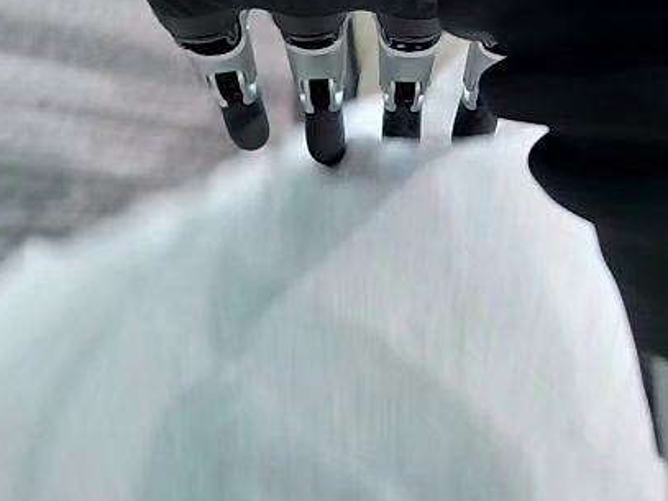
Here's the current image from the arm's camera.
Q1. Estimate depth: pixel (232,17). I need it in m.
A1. approximately 0.111m

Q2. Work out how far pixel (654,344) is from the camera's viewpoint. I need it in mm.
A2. approximately 66mm

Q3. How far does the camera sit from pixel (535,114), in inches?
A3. approximately 2.5in

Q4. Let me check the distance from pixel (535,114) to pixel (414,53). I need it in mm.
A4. approximately 89mm

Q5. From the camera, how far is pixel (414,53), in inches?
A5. approximately 5.6in

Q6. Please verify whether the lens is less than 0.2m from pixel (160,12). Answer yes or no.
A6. yes

